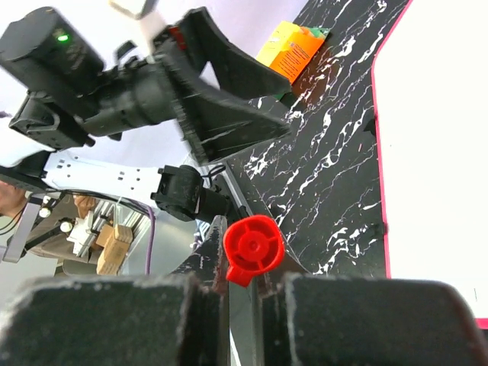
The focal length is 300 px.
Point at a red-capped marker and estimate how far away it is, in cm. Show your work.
Position in the image: (253, 240)
Edge pixels: (251, 217), (256, 275)
Size in the image = sqrt((256 - 251)^2 + (275 - 217)^2) = 58 px
Actual size: about 1.6 cm
Distance = focal length * actual size / size in the image = 300 * 1.6 / 58 = 8.3 cm
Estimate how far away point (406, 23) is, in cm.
34.3
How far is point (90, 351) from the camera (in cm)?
3.3
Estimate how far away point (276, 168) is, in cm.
54.2
